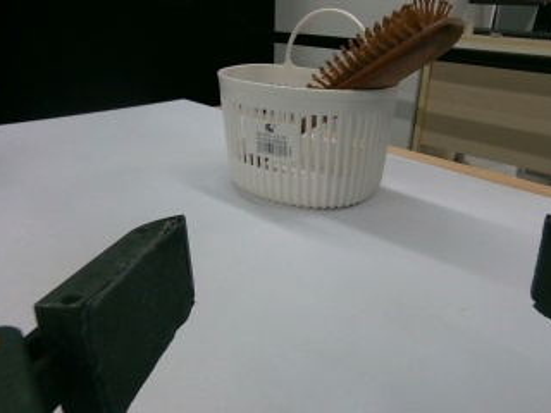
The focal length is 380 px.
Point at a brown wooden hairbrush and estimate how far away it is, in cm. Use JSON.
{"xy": [415, 33], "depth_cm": 24.7}
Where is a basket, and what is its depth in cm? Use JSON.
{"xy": [307, 133], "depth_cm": 28.5}
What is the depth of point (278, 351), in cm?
18.3
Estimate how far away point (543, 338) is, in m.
0.200
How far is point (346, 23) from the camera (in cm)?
149.2
